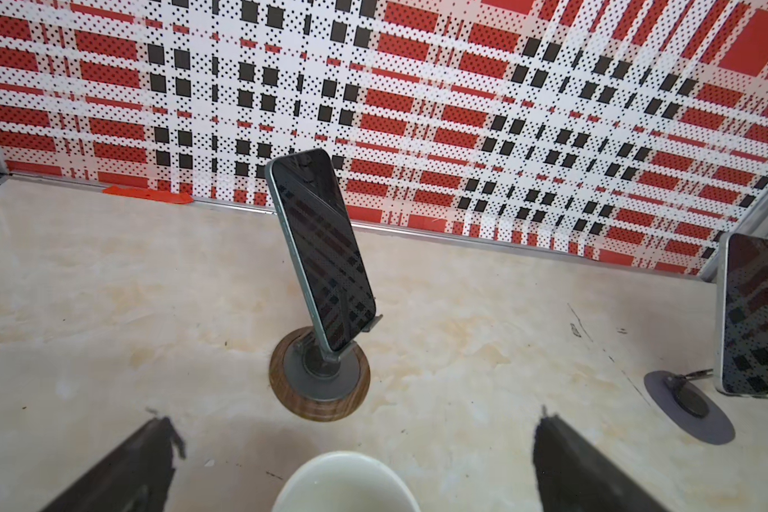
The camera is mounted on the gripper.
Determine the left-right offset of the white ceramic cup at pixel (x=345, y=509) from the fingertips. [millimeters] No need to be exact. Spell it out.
three millimetres left
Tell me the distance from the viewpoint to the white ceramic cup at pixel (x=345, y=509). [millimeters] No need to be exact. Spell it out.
two hundred twenty-two millimetres
